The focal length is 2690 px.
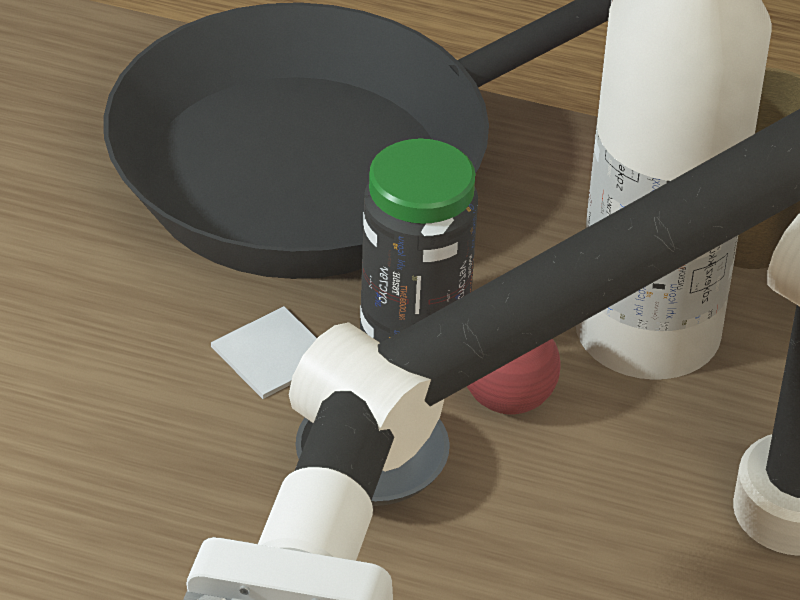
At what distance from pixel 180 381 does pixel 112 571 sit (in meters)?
0.15

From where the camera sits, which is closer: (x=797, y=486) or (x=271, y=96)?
(x=797, y=486)

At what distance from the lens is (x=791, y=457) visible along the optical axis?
145.4 cm

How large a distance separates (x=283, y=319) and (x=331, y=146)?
0.529 ft

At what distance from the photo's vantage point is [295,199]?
66.21 inches

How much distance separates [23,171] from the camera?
1.70 m

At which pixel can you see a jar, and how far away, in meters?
[416,234], 1.500 meters

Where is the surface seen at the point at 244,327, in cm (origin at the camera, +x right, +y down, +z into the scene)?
(-9.2, 1.6, 159.8)

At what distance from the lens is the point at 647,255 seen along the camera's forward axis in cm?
131.1

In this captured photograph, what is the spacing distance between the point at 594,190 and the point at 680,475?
16.9 cm

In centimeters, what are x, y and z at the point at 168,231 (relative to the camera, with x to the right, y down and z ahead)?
(-14.2, -4.2, 165.3)

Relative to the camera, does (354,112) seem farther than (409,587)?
Yes

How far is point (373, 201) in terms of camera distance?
1514 mm

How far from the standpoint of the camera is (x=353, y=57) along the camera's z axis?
1.76 metres

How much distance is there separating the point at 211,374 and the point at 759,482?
1.075ft

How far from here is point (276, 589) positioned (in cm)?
122.0

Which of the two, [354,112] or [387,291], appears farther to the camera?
[354,112]

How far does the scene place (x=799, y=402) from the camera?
1.43 meters
